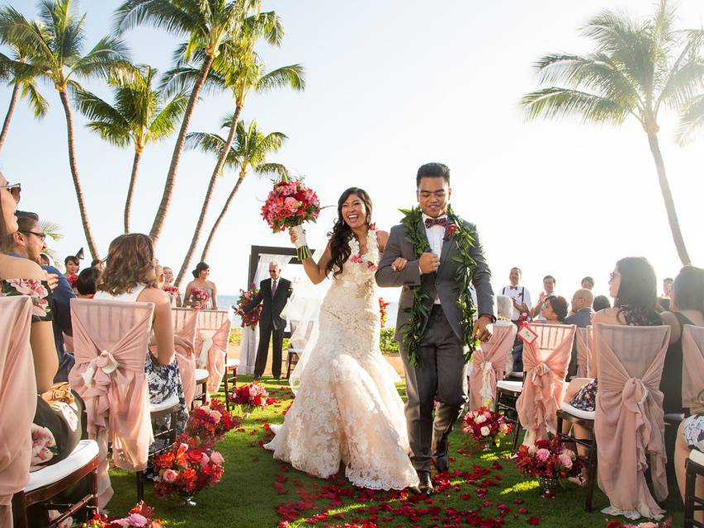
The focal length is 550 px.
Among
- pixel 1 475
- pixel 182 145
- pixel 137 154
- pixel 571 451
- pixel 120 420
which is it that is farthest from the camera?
pixel 137 154

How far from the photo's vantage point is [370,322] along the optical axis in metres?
5.20

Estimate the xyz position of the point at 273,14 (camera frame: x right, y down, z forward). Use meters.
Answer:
(-2.66, -8.46, 18.70)

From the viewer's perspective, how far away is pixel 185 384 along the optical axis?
17.8ft

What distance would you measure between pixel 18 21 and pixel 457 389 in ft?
64.6

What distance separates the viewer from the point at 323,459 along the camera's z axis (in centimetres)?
468

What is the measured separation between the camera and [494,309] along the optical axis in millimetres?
4291

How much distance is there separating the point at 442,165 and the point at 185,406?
2.91 m

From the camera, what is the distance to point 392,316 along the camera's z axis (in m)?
61.3

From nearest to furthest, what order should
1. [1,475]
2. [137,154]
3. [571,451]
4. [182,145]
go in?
[1,475] < [571,451] < [182,145] < [137,154]

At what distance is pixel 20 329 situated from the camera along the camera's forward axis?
190 cm

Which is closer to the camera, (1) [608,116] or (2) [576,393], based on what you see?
(2) [576,393]

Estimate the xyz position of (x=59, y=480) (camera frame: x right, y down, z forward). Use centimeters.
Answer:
(-125, 92, 235)

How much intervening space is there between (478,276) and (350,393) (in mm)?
1426

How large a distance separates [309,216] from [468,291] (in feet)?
5.13

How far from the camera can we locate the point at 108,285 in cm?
413

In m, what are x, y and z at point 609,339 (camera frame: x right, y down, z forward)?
(1.85, 0.54, 3.97)

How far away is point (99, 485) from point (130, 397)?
59 centimetres

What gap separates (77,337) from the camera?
3738 mm

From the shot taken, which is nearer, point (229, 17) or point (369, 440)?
point (369, 440)

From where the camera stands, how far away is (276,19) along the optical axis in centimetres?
1873

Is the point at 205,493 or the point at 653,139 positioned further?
the point at 653,139

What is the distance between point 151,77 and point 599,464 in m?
20.7
